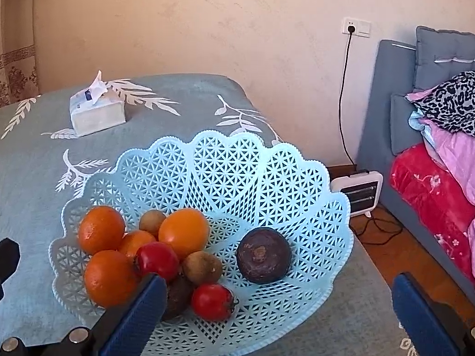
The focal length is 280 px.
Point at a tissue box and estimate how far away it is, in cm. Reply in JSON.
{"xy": [97, 116], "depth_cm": 37.2}
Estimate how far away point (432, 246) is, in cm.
118.3
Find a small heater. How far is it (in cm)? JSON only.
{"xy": [362, 189], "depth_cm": 134.4}
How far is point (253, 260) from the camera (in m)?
0.190
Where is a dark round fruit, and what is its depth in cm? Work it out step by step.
Position in the image: (263, 253)
Endpoints: (259, 228), (269, 283)
Apparent span = sqrt((269 - 259)^2 + (283 - 228)^2) = 56 px
Real span ≈ 4.0 cm
Depth = focal length * real span / apparent span = 280 * 4.0 / 56 = 20.0 cm
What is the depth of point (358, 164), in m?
1.678
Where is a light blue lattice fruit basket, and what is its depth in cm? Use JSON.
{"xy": [245, 185], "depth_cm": 26.2}
